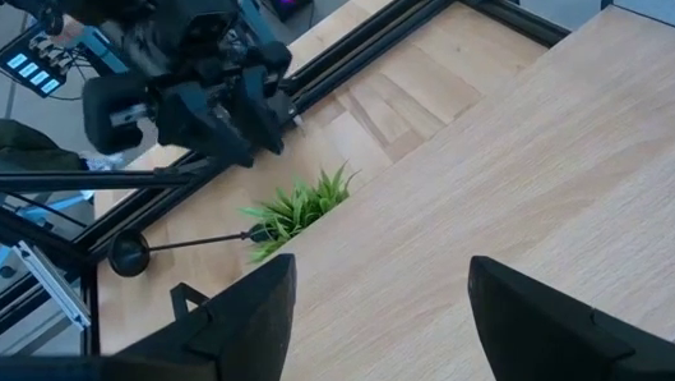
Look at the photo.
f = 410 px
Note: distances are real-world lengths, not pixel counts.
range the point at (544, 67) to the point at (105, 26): 35 cm
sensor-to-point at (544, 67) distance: 32 cm
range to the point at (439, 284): 26 cm
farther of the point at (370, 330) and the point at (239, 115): The point at (239, 115)
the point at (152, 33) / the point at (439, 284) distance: 29 cm
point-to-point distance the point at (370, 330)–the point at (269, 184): 37 cm
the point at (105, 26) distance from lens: 34 cm
